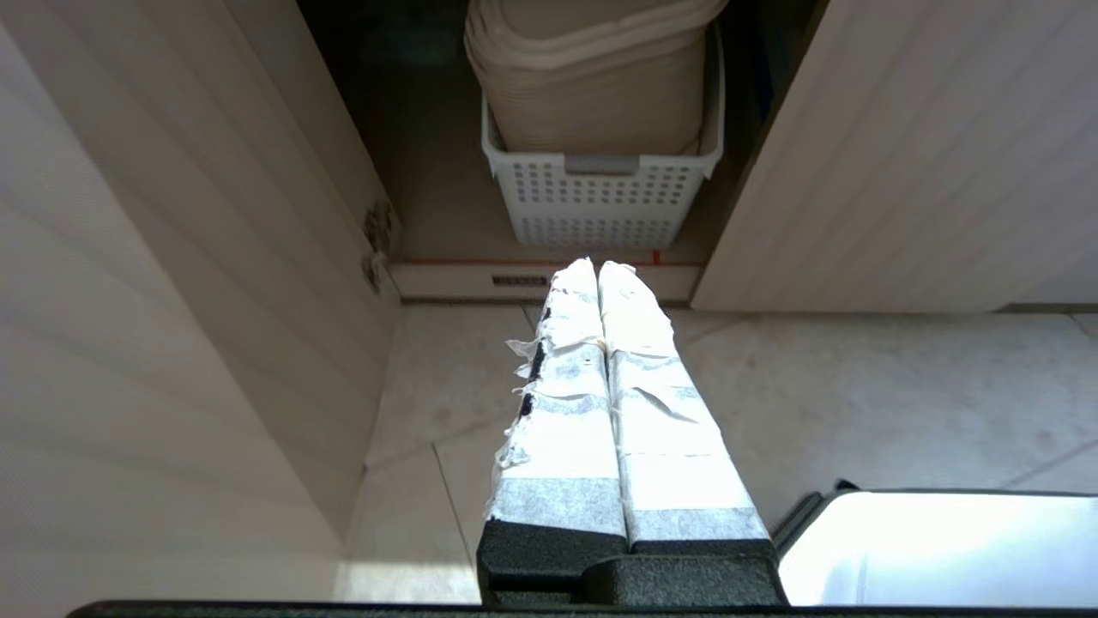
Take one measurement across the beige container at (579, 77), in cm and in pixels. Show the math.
Real size: about 22.9 cm
Opposite edges: (479, 77), (702, 77)
Apparent size = 702 - 479 = 223 px
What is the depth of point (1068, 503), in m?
0.452
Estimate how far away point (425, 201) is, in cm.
78.8
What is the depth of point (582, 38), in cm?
49.0
